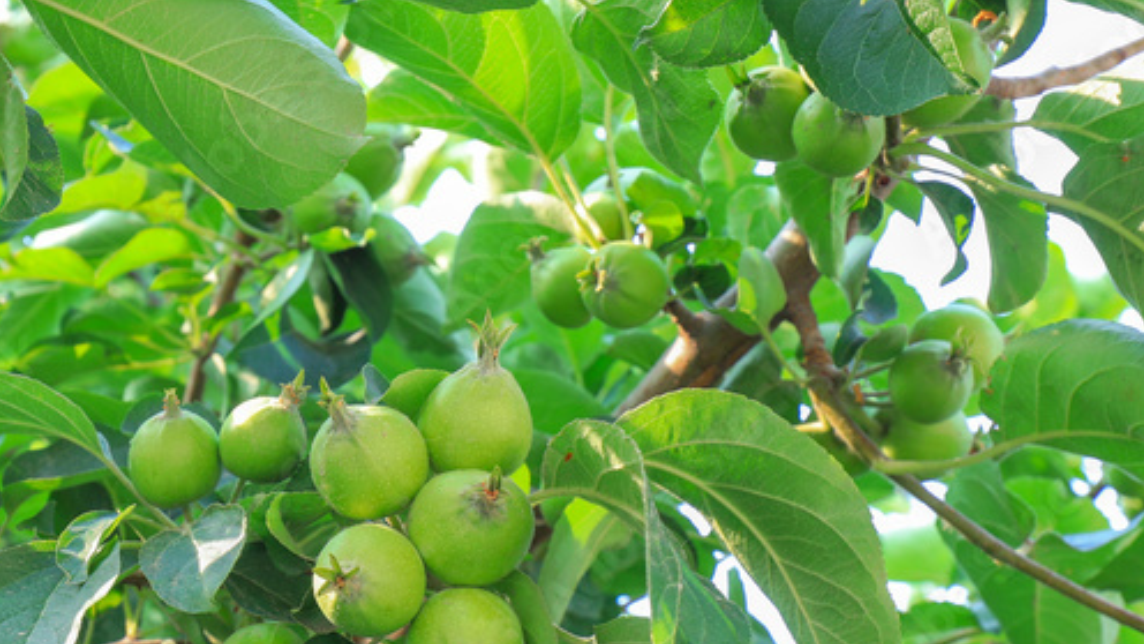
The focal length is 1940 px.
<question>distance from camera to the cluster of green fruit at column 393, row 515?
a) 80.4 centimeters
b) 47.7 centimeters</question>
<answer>b</answer>
